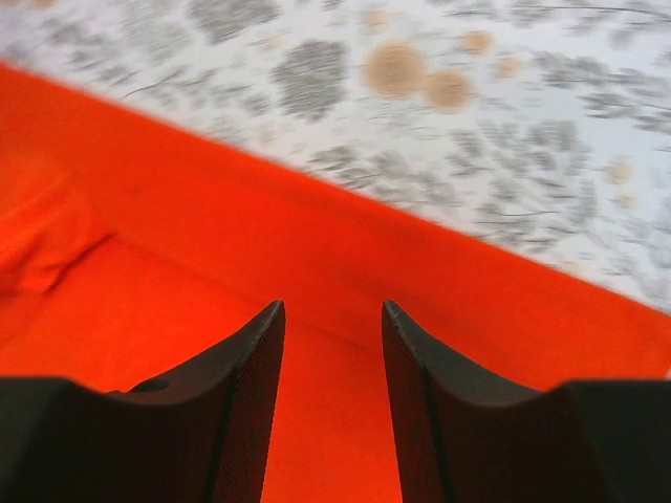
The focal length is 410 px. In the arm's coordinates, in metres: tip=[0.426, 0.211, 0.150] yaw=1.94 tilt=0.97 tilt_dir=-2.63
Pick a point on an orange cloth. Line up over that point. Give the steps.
Orange cloth: pixel (226, 233)
Where the gripper would land: (374, 301)
Offset right in the image ≈ -0.108 m
Offset up in the image ≈ 0.049 m
Image right, in the arm's axes = (cos(yaw), sin(yaw)) = (cos(1.94), sin(1.94)) = (-0.361, 0.933)
Image up, in the arm's axes = (-sin(yaw), cos(yaw)) = (-0.933, -0.361)
Move = offset right × image right + offset up × image up = -0.108 × (-0.361, 0.933) + 0.049 × (-0.933, -0.361) = (-0.007, -0.118) m
New position = tip + move = (0.426, 0.211) + (-0.007, -0.118) = (0.419, 0.093) m
Distance to move = √((-0.007)² + (-0.118)²) = 0.118 m
Lined up to begin with (within 0.02 m)? 0.118 ≥ 0.02, so no
